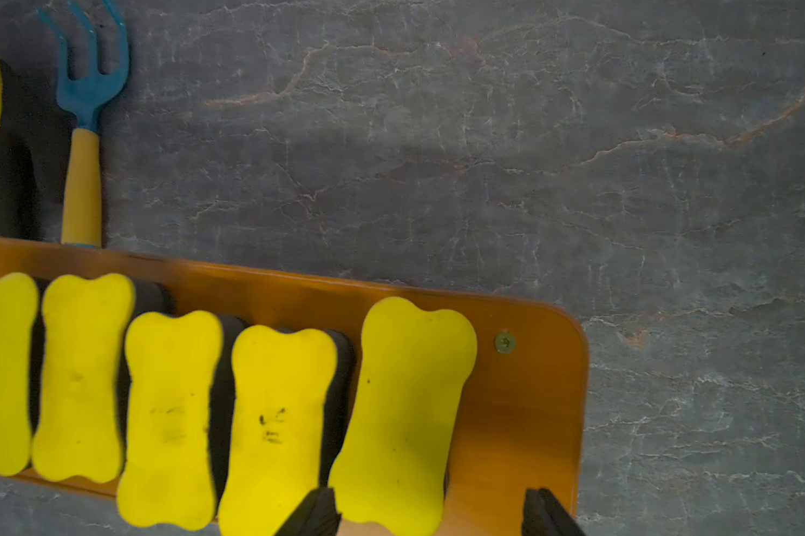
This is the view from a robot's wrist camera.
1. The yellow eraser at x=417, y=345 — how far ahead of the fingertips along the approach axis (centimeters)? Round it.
4
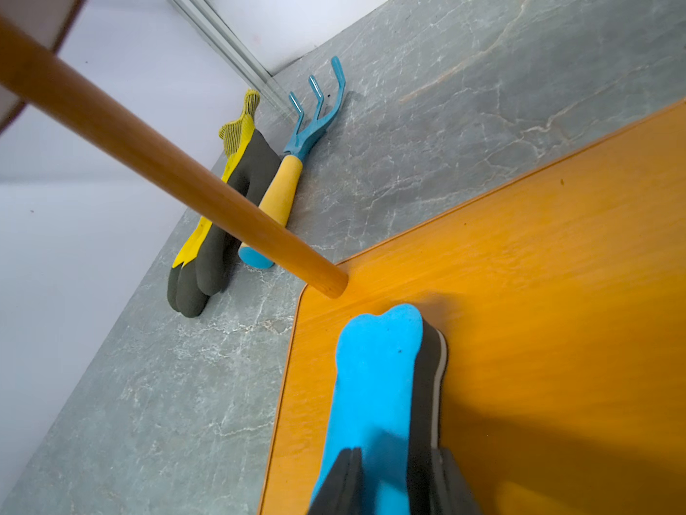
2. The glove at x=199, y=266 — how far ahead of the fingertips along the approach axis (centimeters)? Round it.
18
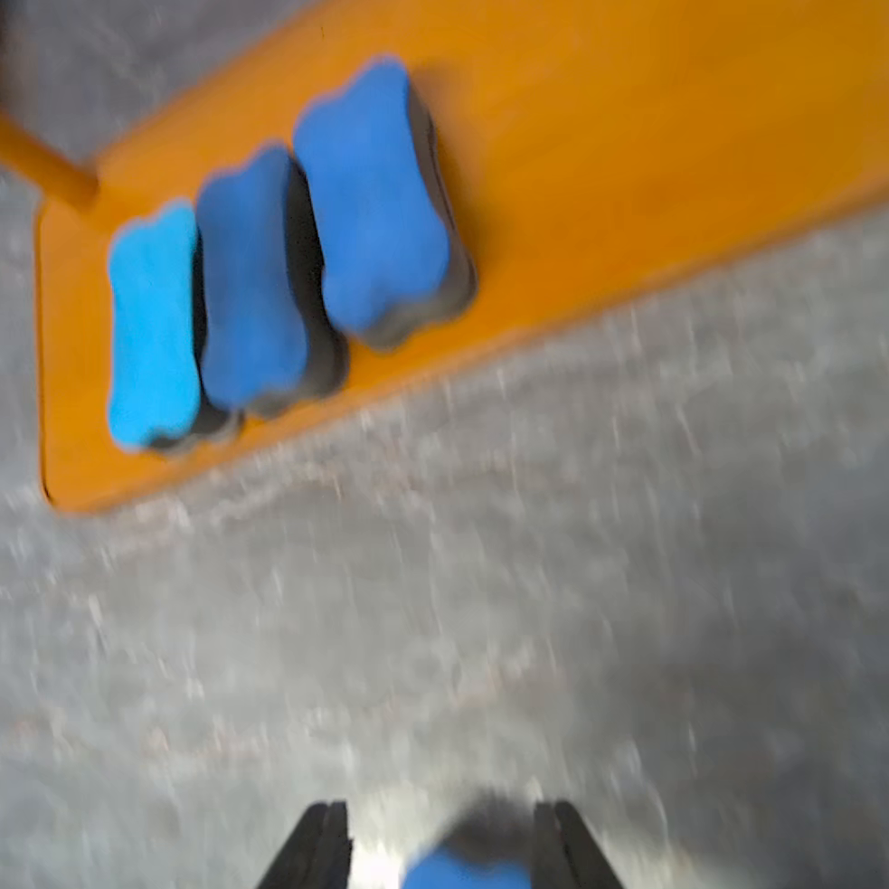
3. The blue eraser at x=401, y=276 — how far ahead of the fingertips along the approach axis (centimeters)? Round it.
10
